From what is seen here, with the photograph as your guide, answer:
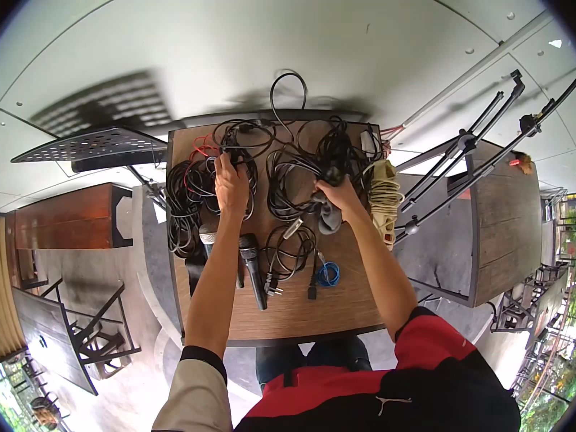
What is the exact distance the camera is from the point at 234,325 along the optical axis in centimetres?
52.9

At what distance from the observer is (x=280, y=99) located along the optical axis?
0.513m

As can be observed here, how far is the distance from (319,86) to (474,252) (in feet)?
2.642

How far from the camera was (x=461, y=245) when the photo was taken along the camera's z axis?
137.6cm

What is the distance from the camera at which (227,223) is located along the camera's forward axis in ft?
1.313

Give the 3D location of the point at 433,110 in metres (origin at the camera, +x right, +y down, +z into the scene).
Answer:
(0.462, -0.339, 0.533)

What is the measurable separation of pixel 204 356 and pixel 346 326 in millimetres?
444

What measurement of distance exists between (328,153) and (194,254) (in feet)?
1.392

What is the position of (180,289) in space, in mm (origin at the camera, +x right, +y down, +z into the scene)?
(-283, 192, 512)

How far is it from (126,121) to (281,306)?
2.322 ft

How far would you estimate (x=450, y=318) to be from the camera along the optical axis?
1327 mm

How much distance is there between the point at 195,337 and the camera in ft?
0.845

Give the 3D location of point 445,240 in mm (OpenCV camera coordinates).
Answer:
(1191, 170, 1359)

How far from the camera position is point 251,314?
0.531m

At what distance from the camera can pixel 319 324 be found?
54.6 centimetres

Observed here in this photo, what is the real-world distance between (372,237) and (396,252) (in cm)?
113.9

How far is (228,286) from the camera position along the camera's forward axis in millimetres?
341

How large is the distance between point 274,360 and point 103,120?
2.934 ft
